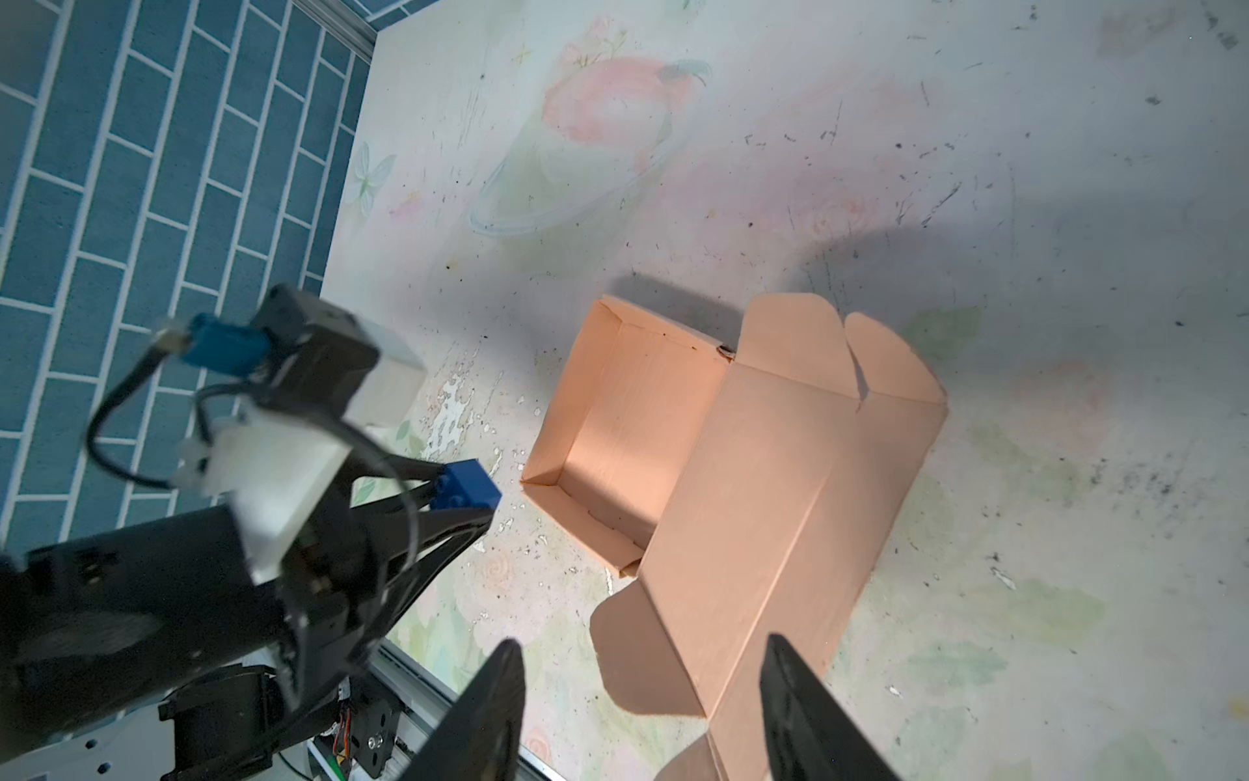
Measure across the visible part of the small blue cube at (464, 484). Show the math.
True size ~ 3.3 cm
Endpoints: (435, 484), (495, 485)
Apparent size = sqrt((495 - 435)**2 + (485 - 484)**2) = 60 px
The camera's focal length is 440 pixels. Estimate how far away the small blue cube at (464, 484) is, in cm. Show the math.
Distance = focal length * true size / apparent size = 440 * 3.3 / 60 = 24.2 cm
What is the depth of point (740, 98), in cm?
33.3
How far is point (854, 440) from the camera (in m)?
0.165
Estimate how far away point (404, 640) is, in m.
0.441
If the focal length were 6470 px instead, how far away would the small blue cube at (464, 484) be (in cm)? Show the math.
Distance = focal length * true size / apparent size = 6470 * 3.3 / 60 = 355.9 cm
